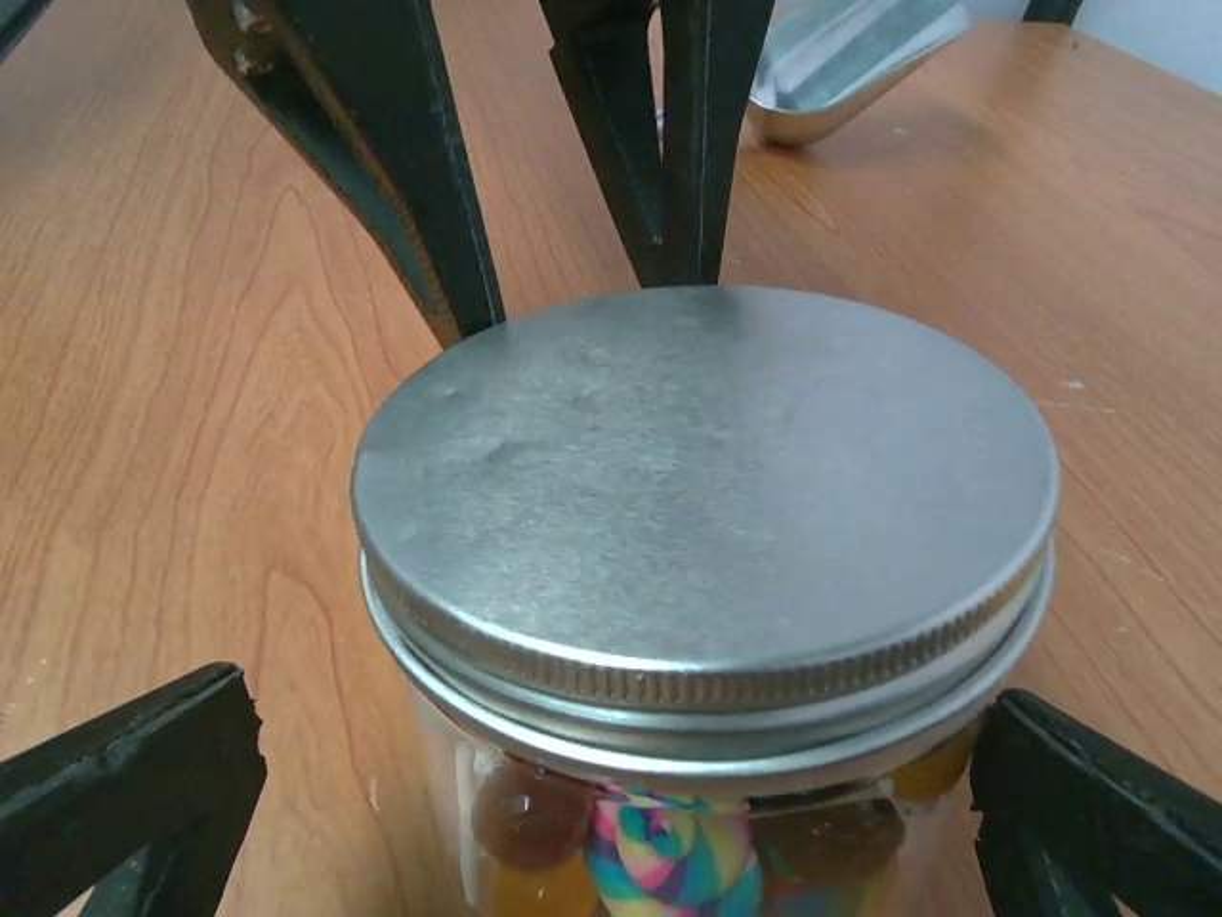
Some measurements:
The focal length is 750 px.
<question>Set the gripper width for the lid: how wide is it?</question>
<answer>Around 7.0 centimetres, I'd say.</answer>
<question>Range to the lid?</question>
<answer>Depth: 7.8 centimetres.</answer>
